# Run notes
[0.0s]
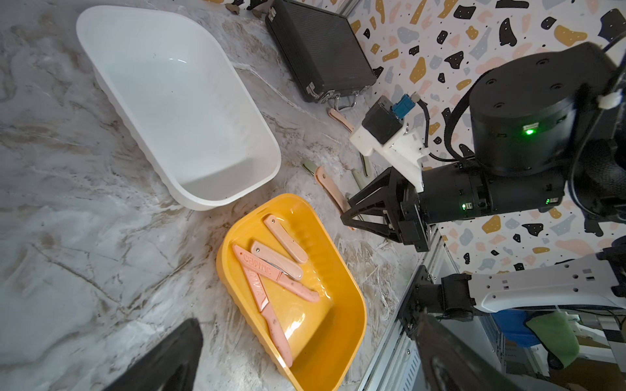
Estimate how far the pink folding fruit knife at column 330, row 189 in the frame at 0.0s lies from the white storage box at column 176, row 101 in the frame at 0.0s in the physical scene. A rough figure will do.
The vector from the white storage box at column 176, row 101 in the frame at 0.0s to the pink folding fruit knife at column 330, row 189 in the frame at 0.0s has a length of 30 cm.

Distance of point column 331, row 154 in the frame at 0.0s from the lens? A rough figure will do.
The distance between the camera and point column 331, row 154 in the frame at 0.0s comes out to 52 cm.

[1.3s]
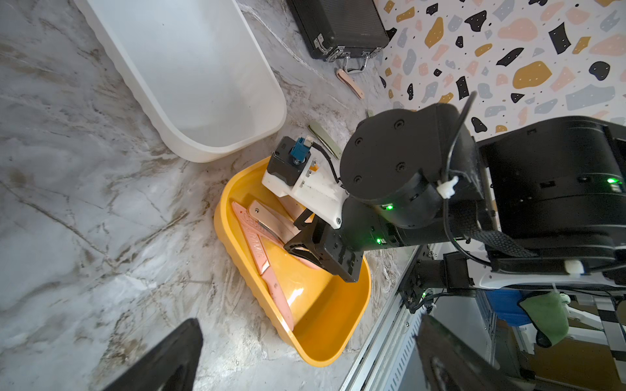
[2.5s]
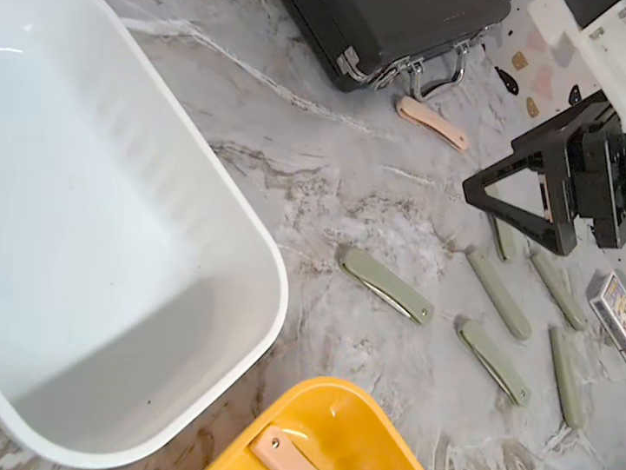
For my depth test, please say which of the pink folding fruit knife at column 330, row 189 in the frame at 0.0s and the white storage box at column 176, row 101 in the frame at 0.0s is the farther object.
Comparing the pink folding fruit knife at column 330, row 189 in the frame at 0.0s with the white storage box at column 176, row 101 in the frame at 0.0s, the object at greater depth is the pink folding fruit knife.

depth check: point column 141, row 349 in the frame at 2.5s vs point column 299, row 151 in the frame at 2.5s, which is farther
Between point column 141, row 349 in the frame at 2.5s and point column 299, row 151 in the frame at 2.5s, the more distant from the lens is point column 299, row 151 in the frame at 2.5s.

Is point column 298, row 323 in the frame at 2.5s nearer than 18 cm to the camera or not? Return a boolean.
False

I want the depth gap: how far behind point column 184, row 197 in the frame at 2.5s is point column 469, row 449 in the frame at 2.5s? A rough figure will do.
The offset in depth of point column 469, row 449 in the frame at 2.5s relative to point column 184, row 197 in the frame at 2.5s is 9 cm.

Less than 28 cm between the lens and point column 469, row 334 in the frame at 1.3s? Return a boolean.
False

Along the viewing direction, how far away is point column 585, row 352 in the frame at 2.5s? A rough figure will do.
Point column 585, row 352 in the frame at 2.5s has a depth from the camera of 61 cm.

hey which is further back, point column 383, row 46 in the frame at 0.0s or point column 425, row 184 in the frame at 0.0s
Between point column 383, row 46 in the frame at 0.0s and point column 425, row 184 in the frame at 0.0s, the object deeper in the scene is point column 383, row 46 in the frame at 0.0s.

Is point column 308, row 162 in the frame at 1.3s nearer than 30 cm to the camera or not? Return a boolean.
True

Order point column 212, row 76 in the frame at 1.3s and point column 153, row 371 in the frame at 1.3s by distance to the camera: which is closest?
Comparing how far point column 212, row 76 in the frame at 1.3s and point column 153, row 371 in the frame at 1.3s are from the camera, the nearer is point column 153, row 371 in the frame at 1.3s.

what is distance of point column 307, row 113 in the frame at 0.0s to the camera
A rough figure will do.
The depth at point column 307, row 113 in the frame at 0.0s is 51 cm.

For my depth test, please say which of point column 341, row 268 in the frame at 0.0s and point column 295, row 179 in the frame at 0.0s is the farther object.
Of the two, point column 341, row 268 in the frame at 0.0s and point column 295, row 179 in the frame at 0.0s, the farther is point column 295, row 179 in the frame at 0.0s.

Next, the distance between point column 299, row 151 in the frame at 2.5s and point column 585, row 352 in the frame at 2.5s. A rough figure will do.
The distance from point column 299, row 151 in the frame at 2.5s to point column 585, row 352 in the frame at 2.5s is 38 cm.

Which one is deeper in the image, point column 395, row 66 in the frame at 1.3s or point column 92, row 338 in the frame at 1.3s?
As for point column 92, row 338 in the frame at 1.3s and point column 395, row 66 in the frame at 1.3s, the farther away is point column 395, row 66 in the frame at 1.3s.

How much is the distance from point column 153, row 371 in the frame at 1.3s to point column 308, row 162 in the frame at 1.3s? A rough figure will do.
The distance of point column 153, row 371 in the frame at 1.3s from point column 308, row 162 in the frame at 1.3s is about 19 cm.

